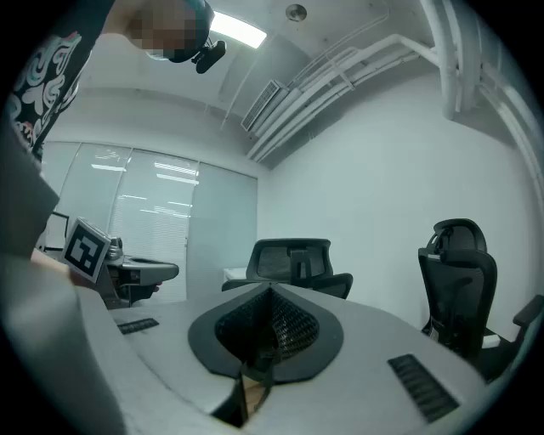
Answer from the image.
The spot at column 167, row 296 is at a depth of one hundred twenty-four centimetres.
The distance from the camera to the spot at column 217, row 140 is two hundred two centimetres.
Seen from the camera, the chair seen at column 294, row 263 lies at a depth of thirty-seven centimetres.
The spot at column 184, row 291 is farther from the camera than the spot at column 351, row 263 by twenty-nine centimetres.
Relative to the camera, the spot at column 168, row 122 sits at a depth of one hundred fifty-one centimetres.
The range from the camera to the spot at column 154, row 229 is one hundred thirty-two centimetres.
